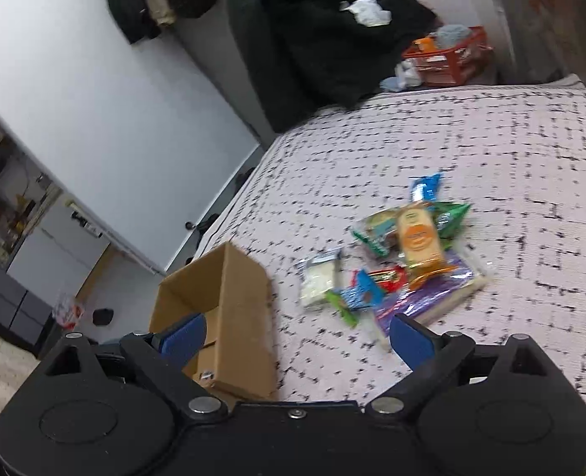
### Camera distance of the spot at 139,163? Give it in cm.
Roughly 130.4 centimeters from the viewpoint.

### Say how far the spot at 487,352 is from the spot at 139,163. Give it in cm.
Just about 150.4 centimeters.

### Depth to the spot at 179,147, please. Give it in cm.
143.9 centimeters.

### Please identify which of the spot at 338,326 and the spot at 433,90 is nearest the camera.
Should be the spot at 338,326.

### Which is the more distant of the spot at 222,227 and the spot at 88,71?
It would be the spot at 88,71.

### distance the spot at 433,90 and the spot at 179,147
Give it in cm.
About 127.1 centimeters apart.

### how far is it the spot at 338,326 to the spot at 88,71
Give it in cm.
Around 147.4 centimeters, point to point.

